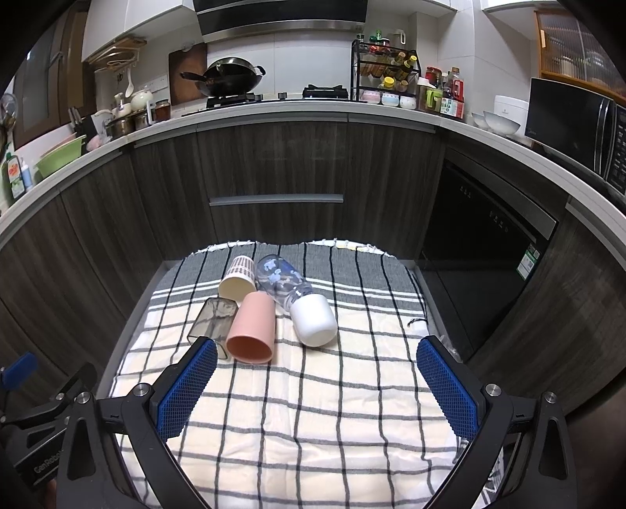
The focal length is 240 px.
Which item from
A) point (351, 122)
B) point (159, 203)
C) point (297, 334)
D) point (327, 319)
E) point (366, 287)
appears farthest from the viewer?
point (159, 203)

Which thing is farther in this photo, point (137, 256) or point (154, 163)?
point (137, 256)

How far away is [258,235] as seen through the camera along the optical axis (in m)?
1.09

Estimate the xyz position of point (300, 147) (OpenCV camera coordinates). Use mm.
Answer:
(-61, -470, 839)

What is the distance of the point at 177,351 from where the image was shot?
365 millimetres

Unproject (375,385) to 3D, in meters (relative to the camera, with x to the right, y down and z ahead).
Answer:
(0.091, 0.176, 0.333)

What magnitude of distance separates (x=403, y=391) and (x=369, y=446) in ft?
0.34

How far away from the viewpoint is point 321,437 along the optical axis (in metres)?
0.27

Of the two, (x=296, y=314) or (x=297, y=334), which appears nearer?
(x=296, y=314)

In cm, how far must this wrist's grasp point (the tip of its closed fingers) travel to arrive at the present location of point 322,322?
23.4

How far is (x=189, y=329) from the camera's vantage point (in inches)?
15.88

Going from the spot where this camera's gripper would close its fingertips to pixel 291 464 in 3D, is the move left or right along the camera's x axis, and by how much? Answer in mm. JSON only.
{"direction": "left", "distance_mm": 34}

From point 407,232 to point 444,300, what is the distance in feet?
1.19

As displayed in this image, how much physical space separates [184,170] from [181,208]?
196 millimetres

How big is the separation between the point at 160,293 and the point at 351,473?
0.51 metres

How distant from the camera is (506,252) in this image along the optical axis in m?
0.51

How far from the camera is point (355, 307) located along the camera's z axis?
1.501ft

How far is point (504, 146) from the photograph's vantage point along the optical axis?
16.77 inches

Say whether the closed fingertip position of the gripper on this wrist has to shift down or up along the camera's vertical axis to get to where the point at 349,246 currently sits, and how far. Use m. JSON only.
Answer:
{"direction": "up", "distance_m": 0.095}

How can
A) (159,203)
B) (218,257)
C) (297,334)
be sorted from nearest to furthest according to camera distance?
(297,334) < (218,257) < (159,203)

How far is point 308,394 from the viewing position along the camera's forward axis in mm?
324

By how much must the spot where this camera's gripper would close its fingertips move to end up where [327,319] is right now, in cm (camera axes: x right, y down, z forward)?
(1.5, 3.9, 23.4)

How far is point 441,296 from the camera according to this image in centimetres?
93.0

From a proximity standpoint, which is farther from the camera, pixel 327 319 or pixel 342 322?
pixel 342 322

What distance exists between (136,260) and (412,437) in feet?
4.10

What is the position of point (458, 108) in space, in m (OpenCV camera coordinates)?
(0.585, -0.663, 0.698)
